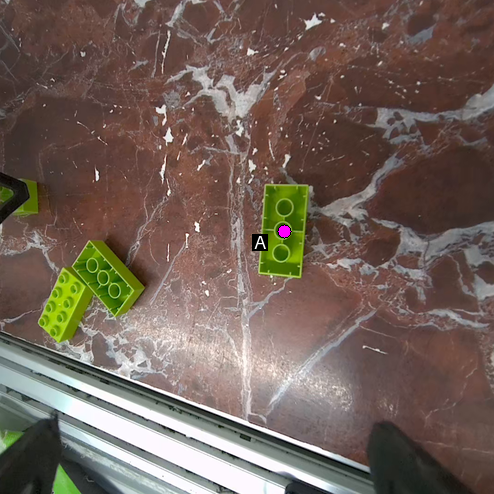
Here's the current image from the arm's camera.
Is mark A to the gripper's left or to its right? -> right
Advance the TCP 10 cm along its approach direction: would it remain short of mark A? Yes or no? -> yes
